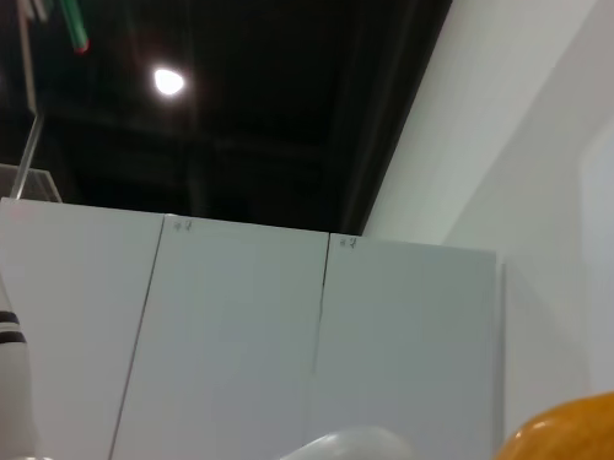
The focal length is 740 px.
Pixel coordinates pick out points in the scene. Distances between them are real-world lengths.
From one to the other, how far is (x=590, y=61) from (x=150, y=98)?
10.259 feet

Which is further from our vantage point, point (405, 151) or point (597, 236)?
point (405, 151)

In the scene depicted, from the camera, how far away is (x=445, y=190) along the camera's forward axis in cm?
210.6

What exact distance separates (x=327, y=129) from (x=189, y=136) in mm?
831

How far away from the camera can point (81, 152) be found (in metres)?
4.566

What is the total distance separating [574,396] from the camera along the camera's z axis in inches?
41.75

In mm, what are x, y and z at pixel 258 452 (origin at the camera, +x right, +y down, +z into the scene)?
(-89, 409, 1364)

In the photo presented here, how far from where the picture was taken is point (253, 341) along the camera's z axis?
144.6 cm

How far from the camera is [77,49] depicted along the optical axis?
3738 mm

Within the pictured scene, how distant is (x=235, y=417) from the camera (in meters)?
1.390

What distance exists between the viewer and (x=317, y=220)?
14.875 feet

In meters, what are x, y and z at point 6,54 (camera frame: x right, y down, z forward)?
(-1.533, -0.897, 3.906)

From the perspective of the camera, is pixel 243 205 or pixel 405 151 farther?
pixel 243 205

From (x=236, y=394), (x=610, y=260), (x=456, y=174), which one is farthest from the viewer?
(x=456, y=174)

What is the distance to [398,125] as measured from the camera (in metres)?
3.185

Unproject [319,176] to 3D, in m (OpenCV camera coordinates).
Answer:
(0.076, -0.316, 4.348)

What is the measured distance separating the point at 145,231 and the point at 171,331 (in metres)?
0.227

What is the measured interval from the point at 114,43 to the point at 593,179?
3.044 meters

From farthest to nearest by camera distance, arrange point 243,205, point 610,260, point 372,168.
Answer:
point 243,205, point 372,168, point 610,260

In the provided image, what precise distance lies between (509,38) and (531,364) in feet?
2.608

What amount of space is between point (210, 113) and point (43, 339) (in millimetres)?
2705

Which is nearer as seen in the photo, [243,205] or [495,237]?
[495,237]

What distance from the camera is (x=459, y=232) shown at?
1864 millimetres
